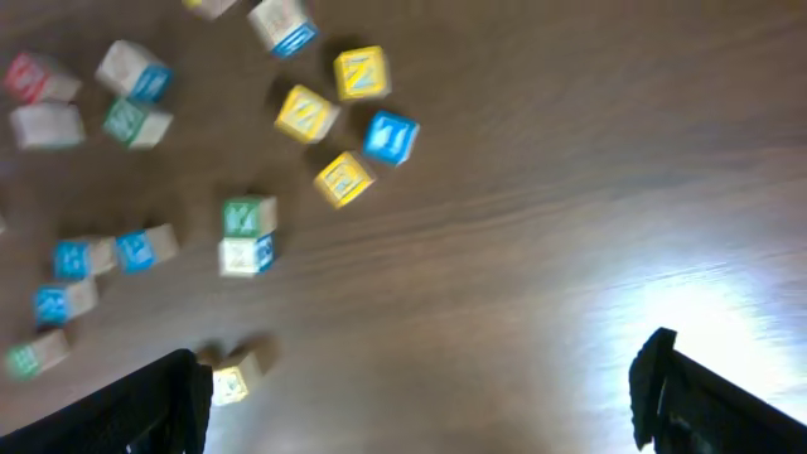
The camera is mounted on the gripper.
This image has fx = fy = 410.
Q: If I drew a straight line from the cube at pixel column 40, row 81 to the blue block at pixel column 394, row 130, how long would it be in meters?
A: Approximately 0.295 m.
Q: 0.01 m: is the blue block at pixel column 394, row 130 wider than that? True or false?
A: True.
Q: What is the distance between the camera and the cube at pixel column 40, row 81 in meters?
A: Approximately 0.332 m.
Q: distance camera the blue block at pixel column 394, row 130
I need it in meters.
A: Approximately 0.305 m.
